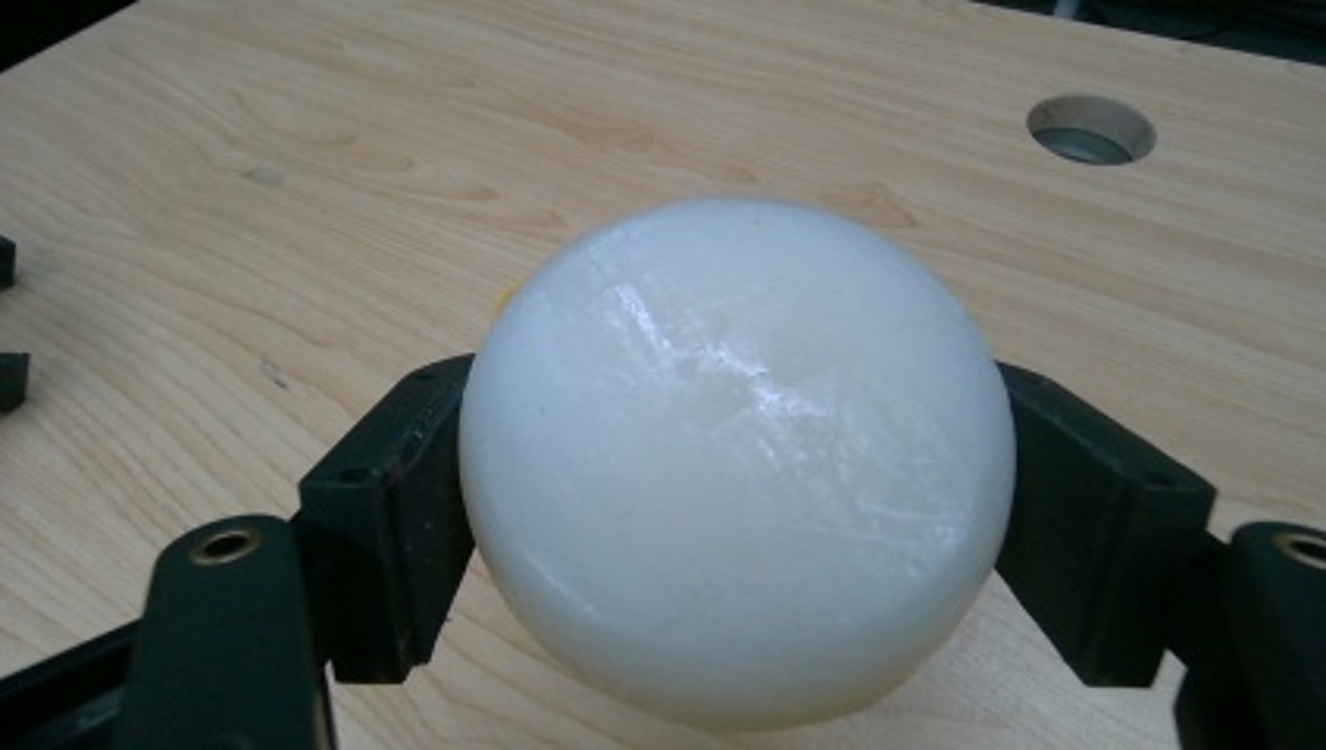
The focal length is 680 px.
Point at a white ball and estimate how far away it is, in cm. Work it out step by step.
Position in the image: (739, 423)
Edges: (461, 462), (1011, 462)
Apparent span = 1011 - 461 = 550 px
True span ~ 6.4 cm
Distance = focal length * true span / apparent span = 680 * 6.4 / 550 = 7.9 cm
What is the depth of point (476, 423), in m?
0.080
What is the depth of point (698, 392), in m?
0.075
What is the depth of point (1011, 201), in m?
0.267
